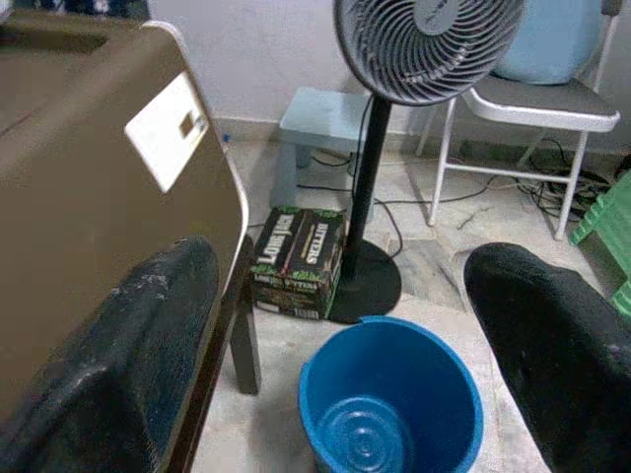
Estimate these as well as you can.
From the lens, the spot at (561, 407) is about 6.8cm away.
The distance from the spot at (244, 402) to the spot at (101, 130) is 70.1cm.
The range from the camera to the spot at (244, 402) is 80.2cm.
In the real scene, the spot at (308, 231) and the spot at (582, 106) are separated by 74.3cm, point to point.
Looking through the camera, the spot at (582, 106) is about 98.2cm away.
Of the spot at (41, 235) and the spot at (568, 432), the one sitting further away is the spot at (41, 235).
